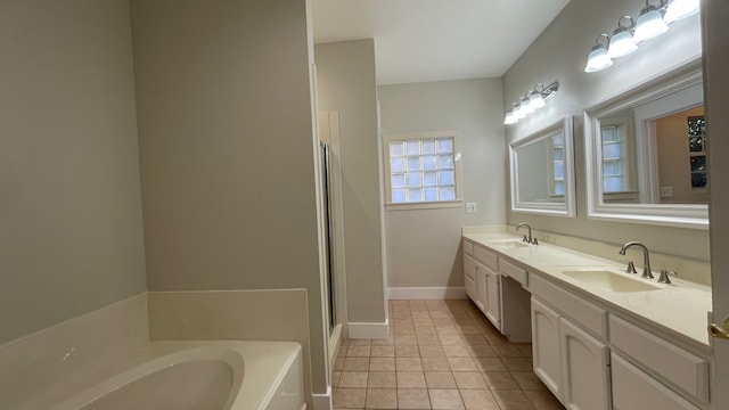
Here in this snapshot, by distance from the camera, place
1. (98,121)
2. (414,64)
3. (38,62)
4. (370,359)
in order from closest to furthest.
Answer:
1. (38,62)
2. (98,121)
3. (370,359)
4. (414,64)

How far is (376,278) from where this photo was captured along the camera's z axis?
2.66 metres

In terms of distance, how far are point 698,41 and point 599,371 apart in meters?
1.50

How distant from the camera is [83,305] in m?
1.26

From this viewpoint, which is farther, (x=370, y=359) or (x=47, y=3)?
(x=370, y=359)

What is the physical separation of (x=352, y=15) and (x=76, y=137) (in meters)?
1.94

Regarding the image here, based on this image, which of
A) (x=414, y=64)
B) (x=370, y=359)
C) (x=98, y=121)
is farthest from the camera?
(x=414, y=64)

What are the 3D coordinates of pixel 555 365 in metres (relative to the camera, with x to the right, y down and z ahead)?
(1.05, 0.88, 1.61)

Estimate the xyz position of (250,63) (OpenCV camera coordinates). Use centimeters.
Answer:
(-61, -76, 157)

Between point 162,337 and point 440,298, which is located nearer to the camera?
point 162,337

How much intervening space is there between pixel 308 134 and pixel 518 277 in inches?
66.4

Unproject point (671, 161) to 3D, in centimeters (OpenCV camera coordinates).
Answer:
(159, -23, 151)

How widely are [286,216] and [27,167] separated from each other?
98 centimetres

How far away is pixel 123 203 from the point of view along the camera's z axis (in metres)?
1.49

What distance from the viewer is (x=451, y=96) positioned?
11.7ft

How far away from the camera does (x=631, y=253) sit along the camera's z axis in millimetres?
1723

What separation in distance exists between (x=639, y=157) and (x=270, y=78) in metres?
2.13

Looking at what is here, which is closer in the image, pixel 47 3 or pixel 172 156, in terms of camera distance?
pixel 47 3

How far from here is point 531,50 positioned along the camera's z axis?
9.32 feet

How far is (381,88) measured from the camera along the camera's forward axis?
3.66 meters

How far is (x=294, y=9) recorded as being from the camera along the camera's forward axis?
154cm

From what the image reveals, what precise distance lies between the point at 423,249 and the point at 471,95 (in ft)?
6.50

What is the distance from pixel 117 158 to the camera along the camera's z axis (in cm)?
147
